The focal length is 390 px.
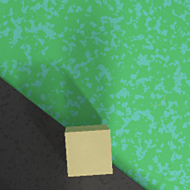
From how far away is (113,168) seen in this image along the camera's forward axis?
7.75 inches

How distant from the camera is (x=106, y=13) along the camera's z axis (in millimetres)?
196

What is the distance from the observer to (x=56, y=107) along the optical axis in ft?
0.64

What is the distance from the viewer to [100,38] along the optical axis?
196 mm

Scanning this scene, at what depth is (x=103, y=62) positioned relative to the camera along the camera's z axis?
0.20 metres
